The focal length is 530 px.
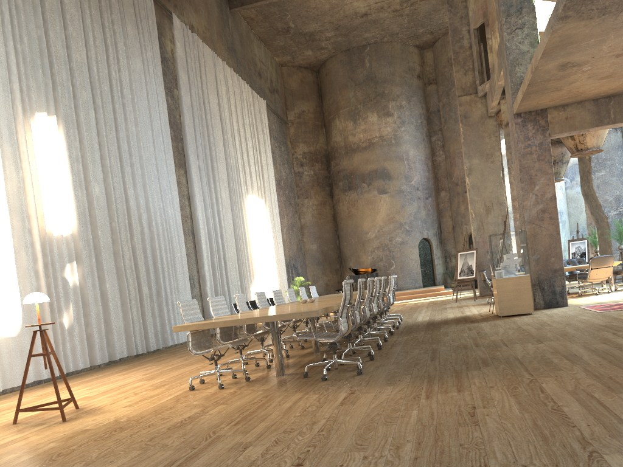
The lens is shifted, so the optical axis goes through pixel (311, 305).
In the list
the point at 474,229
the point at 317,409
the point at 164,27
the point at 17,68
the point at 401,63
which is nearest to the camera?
the point at 317,409

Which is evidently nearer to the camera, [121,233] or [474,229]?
[121,233]

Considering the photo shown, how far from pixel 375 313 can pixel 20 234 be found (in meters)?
5.60

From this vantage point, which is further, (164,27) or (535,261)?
(164,27)

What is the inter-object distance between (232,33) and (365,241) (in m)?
10.3

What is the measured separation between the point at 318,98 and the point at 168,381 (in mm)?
22560

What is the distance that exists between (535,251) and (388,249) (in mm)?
14075

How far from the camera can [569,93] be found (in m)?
9.51

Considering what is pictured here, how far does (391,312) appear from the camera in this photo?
15.1 meters

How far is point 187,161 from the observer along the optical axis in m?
14.3

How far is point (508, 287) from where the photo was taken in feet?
32.1

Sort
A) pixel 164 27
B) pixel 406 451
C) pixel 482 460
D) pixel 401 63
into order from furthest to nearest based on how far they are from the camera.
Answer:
pixel 401 63
pixel 164 27
pixel 406 451
pixel 482 460

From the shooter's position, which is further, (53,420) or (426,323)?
(426,323)

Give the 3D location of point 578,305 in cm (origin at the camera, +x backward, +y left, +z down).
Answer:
(-1036, -518, 0)

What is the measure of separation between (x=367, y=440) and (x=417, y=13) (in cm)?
2282

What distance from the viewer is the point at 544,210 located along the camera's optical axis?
1041cm

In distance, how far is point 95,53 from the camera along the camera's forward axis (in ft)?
34.8

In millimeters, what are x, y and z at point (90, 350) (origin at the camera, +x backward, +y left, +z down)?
(-9472, 3918, 794)

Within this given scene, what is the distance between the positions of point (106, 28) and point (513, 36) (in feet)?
26.8

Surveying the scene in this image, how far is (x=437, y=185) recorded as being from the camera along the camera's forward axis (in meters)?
25.7

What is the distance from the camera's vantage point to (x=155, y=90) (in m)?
12.7

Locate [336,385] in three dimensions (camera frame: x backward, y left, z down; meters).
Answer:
(-5.24, -0.25, 0.79)

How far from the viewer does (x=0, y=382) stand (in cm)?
754
